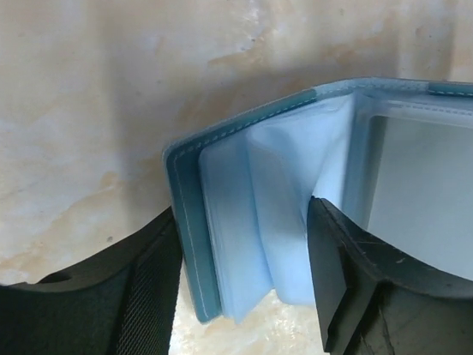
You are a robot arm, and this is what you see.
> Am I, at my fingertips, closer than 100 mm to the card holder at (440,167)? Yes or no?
Yes
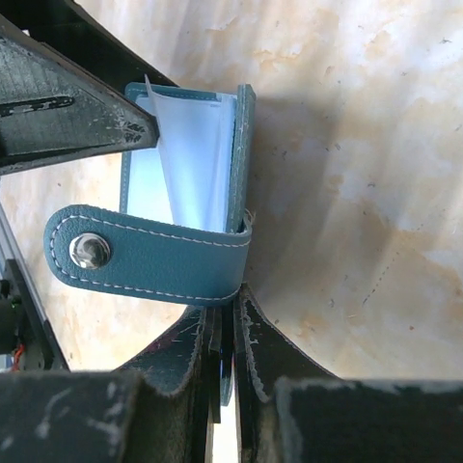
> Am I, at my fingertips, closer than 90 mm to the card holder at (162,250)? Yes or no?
Yes
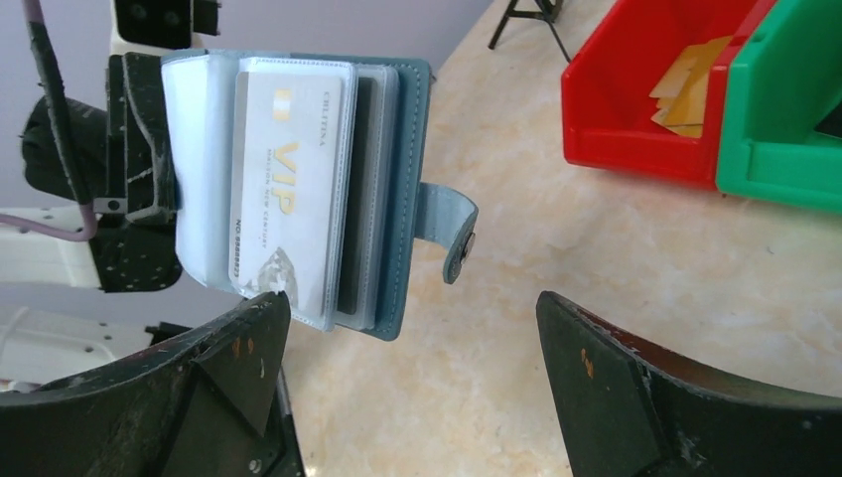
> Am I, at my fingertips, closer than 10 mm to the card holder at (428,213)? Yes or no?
No
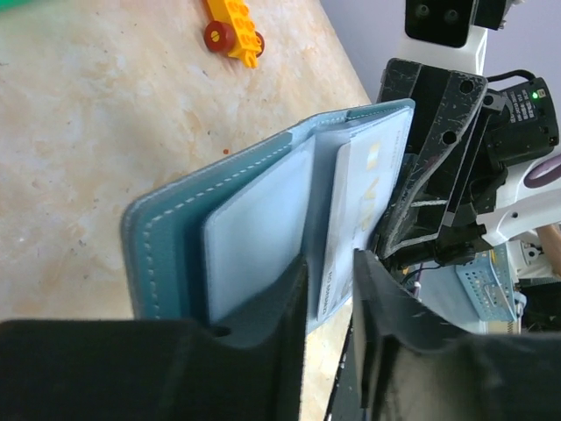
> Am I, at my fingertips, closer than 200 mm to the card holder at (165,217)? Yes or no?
Yes
